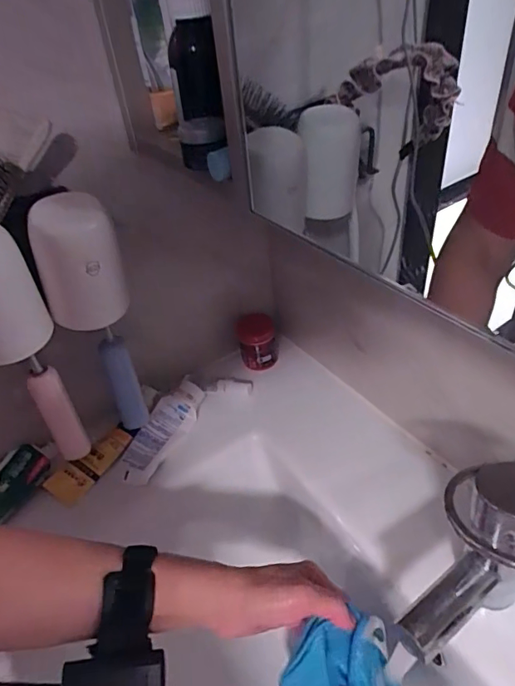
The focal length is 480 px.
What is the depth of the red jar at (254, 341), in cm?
70.2
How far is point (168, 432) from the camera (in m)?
0.586
